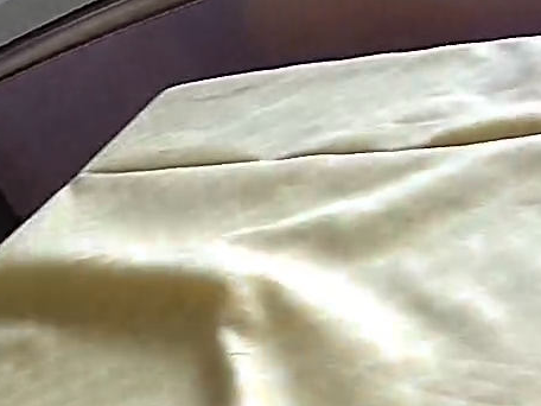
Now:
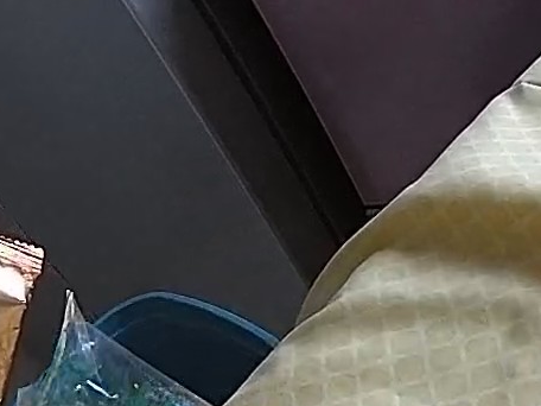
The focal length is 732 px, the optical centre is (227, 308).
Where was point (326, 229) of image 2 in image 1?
hidden
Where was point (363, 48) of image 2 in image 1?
[43, 150]
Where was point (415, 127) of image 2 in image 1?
hidden
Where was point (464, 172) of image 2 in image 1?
[7, 253]
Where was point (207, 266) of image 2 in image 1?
out of view
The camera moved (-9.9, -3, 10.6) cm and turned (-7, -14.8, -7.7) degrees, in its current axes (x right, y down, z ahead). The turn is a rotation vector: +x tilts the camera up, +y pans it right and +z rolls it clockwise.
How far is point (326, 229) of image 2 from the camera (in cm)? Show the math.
Match in image 1: hidden, so can't triangulate
Depth ≈ 85.1 cm
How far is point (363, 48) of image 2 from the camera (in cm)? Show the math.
Match in image 1: (43, 150)
Lens distortion: too large to triangulate
Depth ≈ 64.7 cm
